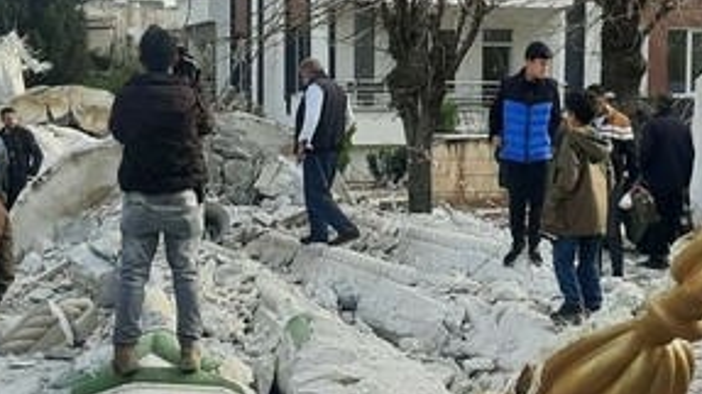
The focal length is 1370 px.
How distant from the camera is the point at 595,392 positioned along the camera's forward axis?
4.14 metres

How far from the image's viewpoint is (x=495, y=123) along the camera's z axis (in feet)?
35.3

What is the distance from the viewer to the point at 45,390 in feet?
27.4

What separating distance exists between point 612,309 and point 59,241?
7.71 meters

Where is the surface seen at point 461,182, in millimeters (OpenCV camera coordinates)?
(1792, -240, 22140)

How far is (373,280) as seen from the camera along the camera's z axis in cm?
1079

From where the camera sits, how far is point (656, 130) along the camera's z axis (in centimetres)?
1194

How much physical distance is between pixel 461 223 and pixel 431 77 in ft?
7.10

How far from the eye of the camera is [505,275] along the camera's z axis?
10477mm

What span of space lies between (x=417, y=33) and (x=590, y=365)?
11.7m

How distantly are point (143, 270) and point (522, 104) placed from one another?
3.76m

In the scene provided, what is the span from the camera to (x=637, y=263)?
41.5ft

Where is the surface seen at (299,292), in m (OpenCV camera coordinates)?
(-0.40, 0.75, 10.81)

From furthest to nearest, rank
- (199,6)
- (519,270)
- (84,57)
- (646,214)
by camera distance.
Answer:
(84,57)
(199,6)
(646,214)
(519,270)

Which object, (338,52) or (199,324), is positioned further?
(338,52)

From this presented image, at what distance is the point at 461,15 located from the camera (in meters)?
16.1

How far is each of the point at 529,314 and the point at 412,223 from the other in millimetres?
4263

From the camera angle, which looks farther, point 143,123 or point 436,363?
point 436,363

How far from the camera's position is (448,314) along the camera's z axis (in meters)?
9.53

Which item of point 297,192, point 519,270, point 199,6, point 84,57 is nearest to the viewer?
point 519,270

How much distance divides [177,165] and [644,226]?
22.5 feet

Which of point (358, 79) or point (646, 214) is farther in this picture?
point (358, 79)

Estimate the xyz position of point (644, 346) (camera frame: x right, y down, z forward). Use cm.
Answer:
(87, 44, 400)
